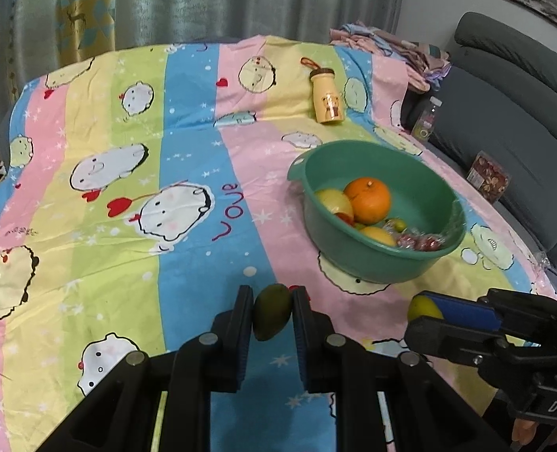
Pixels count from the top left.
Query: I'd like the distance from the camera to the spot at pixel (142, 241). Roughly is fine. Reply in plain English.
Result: From the viewpoint of this photo, the spot at pixel (142, 241) is 25 cm away.
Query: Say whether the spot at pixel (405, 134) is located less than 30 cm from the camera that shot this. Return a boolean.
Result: False
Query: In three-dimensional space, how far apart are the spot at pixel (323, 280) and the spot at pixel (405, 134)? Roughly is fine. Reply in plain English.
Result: As the crow flies, the spot at pixel (323, 280) to the spot at pixel (405, 134) is 65 cm.
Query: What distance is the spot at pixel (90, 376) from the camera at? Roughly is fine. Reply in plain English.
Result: Relative to the camera, the spot at pixel (90, 376) sits at a depth of 14 cm.
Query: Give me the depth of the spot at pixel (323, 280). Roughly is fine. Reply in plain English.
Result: Seen from the camera, the spot at pixel (323, 280) lies at a depth of 24 cm.
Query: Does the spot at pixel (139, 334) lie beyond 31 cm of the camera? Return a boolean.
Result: False
